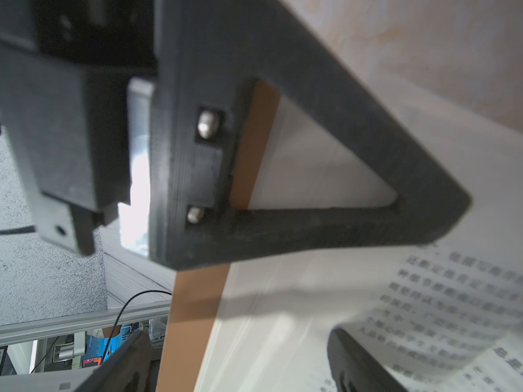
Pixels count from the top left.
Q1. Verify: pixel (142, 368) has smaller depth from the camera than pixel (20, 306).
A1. Yep

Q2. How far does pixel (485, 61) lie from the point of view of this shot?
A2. 0.119 m

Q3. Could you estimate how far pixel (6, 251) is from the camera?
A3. 0.350 m

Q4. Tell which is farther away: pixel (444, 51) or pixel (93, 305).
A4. Pixel (93, 305)

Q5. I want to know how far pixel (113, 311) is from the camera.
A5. 0.498 m

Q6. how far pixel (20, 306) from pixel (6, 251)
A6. 0.131 m

